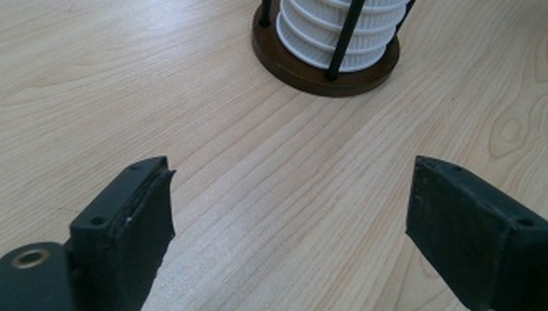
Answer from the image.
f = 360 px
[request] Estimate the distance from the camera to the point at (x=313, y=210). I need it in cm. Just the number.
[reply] 19.1
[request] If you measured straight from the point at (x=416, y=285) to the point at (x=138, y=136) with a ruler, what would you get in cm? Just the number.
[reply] 16.7
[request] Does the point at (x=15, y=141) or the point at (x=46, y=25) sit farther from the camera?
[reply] point at (x=46, y=25)
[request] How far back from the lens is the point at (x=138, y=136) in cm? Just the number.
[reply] 19.9
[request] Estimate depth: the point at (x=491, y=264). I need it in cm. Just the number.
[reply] 7.4
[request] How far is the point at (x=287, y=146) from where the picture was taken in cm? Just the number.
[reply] 21.2
